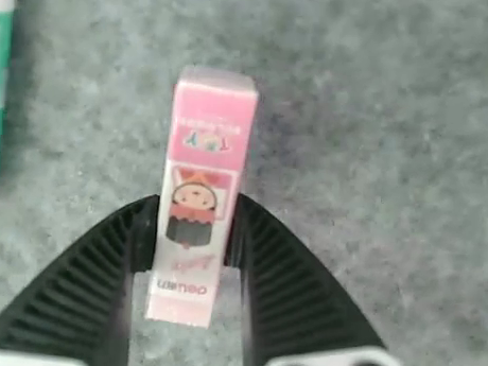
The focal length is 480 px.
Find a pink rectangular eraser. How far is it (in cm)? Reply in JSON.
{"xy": [201, 167], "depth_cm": 10.9}
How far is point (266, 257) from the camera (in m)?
0.108
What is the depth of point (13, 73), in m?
0.132
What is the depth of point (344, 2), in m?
0.125
